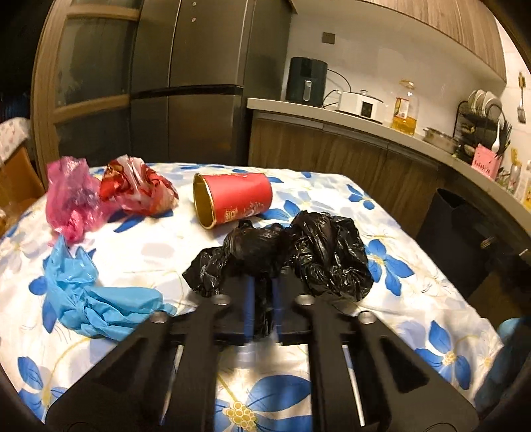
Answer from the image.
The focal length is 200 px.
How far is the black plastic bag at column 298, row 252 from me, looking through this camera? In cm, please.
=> 15.8 centimeters
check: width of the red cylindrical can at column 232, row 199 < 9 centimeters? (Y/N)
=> Y
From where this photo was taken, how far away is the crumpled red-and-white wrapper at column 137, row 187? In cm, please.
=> 20.5 centimeters
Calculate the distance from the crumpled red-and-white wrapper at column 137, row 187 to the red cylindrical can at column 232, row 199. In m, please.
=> 0.117 meters
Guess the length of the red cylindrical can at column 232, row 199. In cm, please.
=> 9.7 centimeters
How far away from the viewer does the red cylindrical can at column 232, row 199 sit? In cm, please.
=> 20.9 centimeters
